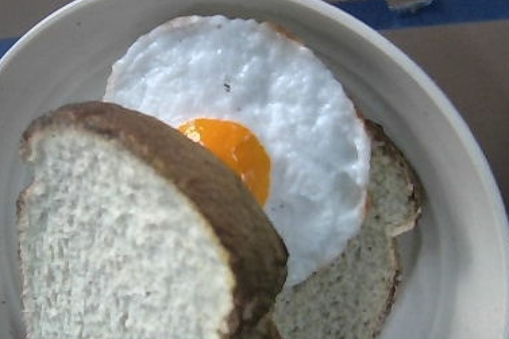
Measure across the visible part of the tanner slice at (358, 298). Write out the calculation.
Physical size ≈ 2.6 cm
Opposite edges: (312, 275), (388, 313)
Size in pixels = √((388 − 312)² + (313 − 275)²) = 85 px
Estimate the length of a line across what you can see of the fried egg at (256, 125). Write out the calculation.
Physical size ≈ 8.7 cm
Opposite edges: (159, 26), (358, 228)
Size in pixels = √((358 − 159)² + (228 − 26)²) = 284 px
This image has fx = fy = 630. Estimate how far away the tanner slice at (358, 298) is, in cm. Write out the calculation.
Depth = focal length × physical size / size in pixels = 630 × 2.6 / 85 = 19.3 cm
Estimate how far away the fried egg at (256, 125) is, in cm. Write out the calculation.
Depth = focal length × physical size / size in pixels = 630 × 8.7 / 284 = 19.3 cm
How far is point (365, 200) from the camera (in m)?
0.188
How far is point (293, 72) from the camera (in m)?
0.185
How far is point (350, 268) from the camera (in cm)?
20.1
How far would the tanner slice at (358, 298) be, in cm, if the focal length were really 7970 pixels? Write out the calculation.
Depth = focal length × physical size / size in pixels = 7970 × 2.6 / 85 = 243.8 cm
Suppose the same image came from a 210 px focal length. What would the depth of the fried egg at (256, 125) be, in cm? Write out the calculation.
Depth = focal length × physical size / size in pixels = 210 × 8.7 / 284 = 6.4 cm
